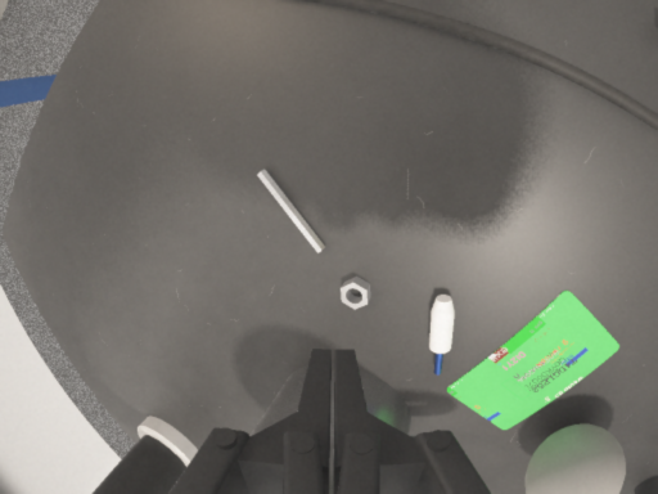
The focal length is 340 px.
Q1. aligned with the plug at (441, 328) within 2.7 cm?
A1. no

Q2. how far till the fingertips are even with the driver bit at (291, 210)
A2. 81 mm in the pointing direction.

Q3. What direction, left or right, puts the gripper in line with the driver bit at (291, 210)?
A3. Easy: left.

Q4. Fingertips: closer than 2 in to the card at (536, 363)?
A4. no

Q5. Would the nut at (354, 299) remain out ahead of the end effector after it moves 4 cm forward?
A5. yes

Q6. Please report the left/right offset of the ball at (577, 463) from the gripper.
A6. 123 mm right, approximately.

